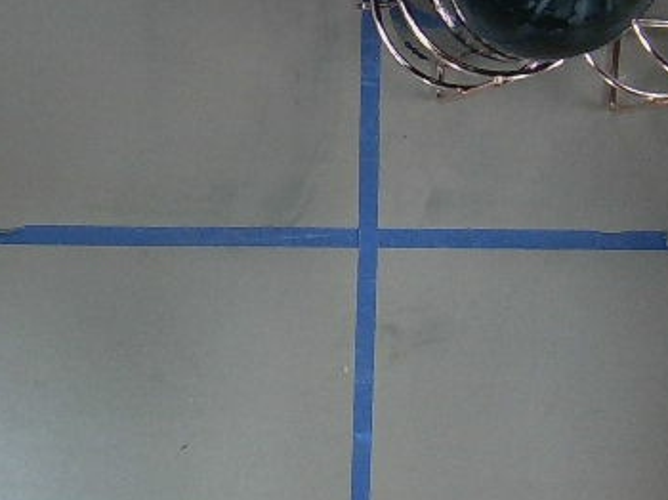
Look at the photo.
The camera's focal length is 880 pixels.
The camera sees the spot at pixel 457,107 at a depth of 447 mm.
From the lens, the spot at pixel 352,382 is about 456 mm away.
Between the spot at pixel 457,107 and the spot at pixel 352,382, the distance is 149 mm.
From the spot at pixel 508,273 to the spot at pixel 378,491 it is 132 mm.
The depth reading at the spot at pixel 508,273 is 457 mm.
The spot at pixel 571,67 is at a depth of 449 mm.
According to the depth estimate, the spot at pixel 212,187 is 441 mm from the camera.
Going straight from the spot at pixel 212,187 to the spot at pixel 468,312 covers 145 mm.
